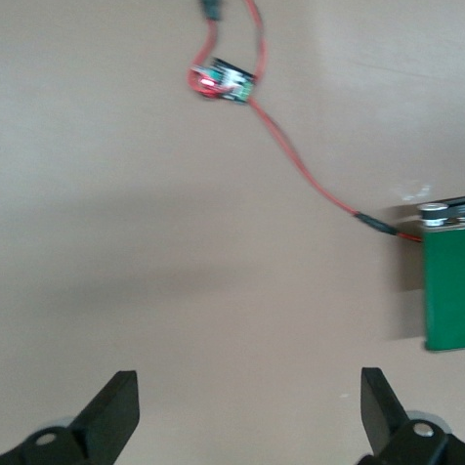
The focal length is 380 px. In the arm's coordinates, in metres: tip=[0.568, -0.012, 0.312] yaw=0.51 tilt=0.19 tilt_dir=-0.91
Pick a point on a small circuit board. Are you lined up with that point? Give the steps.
Small circuit board: pixel (232, 83)
Where the gripper would land: (259, 215)
Gap right in the image ≈ -0.027 m
Gap up in the image ≈ 0.155 m
Image right, in the arm's axes = (cos(yaw), sin(yaw)) = (cos(0.51), sin(0.51)) = (0.873, 0.488)
Image up, in the arm's axes = (-sin(yaw), cos(yaw)) = (-0.488, 0.873)
Move = gap right × image right + gap up × image up = -0.027 × (0.873, 0.488) + 0.155 × (-0.488, 0.873) = (-0.099, 0.122) m
Target = tip + move = (0.568, -0.012) + (-0.099, 0.122) = (0.469, 0.110) m
Length of the move = √((-0.099)² + 0.122²) = 0.157 m
Lined up (within 0.02 m)? 0.157 ≥ 0.02, so no
